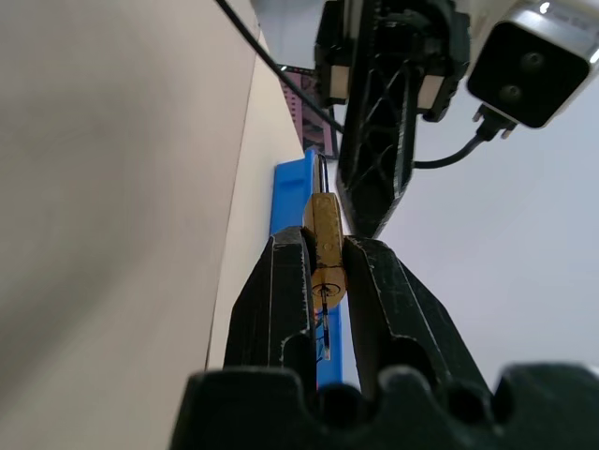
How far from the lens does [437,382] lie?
0.200ft

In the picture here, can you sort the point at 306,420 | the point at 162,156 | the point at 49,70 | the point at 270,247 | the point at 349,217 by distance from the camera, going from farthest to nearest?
the point at 162,156 → the point at 49,70 → the point at 349,217 → the point at 270,247 → the point at 306,420

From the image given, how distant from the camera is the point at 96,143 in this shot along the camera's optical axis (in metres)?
0.208

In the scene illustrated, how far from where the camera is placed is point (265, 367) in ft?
0.207

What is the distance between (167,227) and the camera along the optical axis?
268 millimetres

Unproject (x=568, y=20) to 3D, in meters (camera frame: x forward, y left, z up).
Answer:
(0.134, -0.101, 0.075)

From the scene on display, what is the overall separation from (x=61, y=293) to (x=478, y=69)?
210 mm

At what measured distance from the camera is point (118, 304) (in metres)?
0.209

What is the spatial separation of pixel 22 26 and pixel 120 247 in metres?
0.117

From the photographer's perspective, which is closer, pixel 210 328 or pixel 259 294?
pixel 259 294

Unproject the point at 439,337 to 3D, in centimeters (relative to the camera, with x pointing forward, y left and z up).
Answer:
(6.3, -2.5, -1.9)

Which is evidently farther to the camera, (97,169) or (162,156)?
(162,156)

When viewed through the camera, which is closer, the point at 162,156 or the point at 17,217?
the point at 17,217

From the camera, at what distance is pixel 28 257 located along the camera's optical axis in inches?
6.22

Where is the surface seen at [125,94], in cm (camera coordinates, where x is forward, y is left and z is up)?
(23.8, 11.0, 8.5)

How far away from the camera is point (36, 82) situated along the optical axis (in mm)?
172

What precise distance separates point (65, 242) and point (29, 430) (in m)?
0.081

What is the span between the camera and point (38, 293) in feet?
0.529

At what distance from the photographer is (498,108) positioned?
0.157 meters

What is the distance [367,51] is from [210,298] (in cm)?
24.7

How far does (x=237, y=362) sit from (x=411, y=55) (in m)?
0.123

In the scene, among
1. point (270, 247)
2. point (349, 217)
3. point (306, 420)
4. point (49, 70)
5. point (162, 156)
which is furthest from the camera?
point (162, 156)

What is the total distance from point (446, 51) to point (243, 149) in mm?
331
